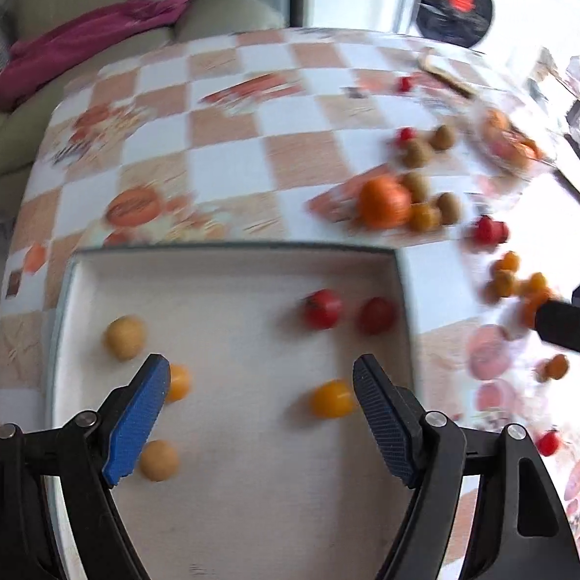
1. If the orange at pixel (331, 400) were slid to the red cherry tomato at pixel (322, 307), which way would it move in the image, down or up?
Up
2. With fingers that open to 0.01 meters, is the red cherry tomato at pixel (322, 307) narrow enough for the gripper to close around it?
No
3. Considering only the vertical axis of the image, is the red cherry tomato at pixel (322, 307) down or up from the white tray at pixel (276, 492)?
Up
